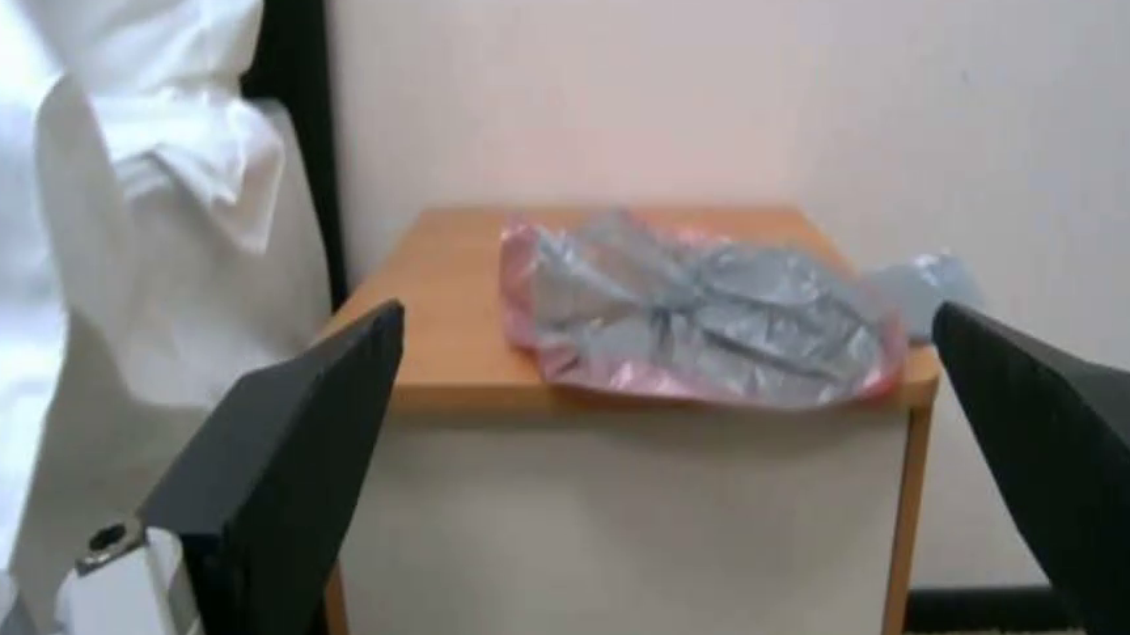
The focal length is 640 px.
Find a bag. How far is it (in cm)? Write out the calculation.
Position in the image: (702, 318)
Edges: (500, 287), (907, 338)
Span in pixels = sqrt((907 - 500)**2 + (338 - 287)**2) = 410 px
Physical span ~ 24.8 cm
Depth = focal length * physical span / span in pixels = 640 * 24.8 / 410 = 38.7 cm
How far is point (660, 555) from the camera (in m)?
0.412
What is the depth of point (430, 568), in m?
0.414
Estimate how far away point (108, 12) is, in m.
0.429
